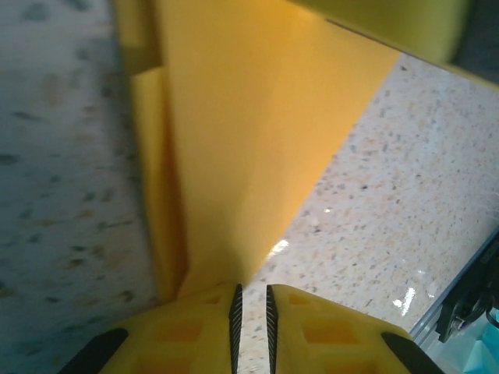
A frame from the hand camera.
Can you tell me the distance from the gripper's fingers to the paper seen at (249, 140)? Reply in plain English.

Straight-line range from the fingertips to the paper seen at (249, 140): 4.9 cm.

